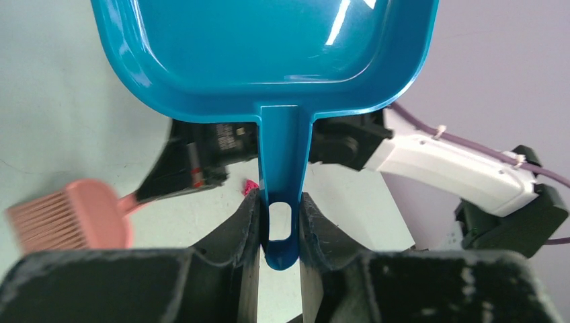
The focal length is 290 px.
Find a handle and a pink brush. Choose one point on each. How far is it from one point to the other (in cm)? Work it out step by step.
Handle: at (286, 124), depth ≈ 11.5 cm
Pink brush: at (76, 219), depth ≈ 33.9 cm
Offset in the image plane ≈ 26.2 cm
Depth offset = 33.9 − 11.5 = 22.4 cm
Total distance = √(offset in the image plane² + depth offset²) = √(26.2² + 22.4²) = 34.5 cm
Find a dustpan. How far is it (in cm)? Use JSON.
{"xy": [273, 63], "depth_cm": 12.1}
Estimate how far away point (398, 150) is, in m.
0.290
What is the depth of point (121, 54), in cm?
9.3
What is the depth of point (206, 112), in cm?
10.7
